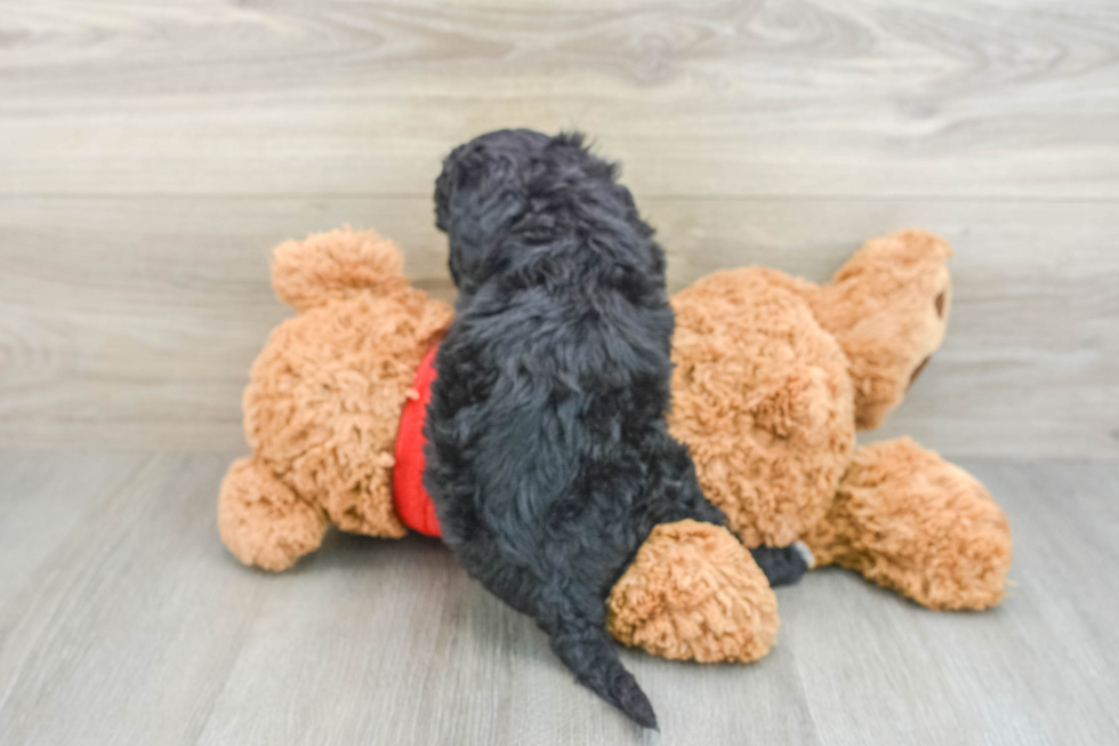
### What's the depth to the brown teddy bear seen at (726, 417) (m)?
approximately 0.516 m

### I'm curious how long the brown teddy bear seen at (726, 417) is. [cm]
approximately 40.0 cm

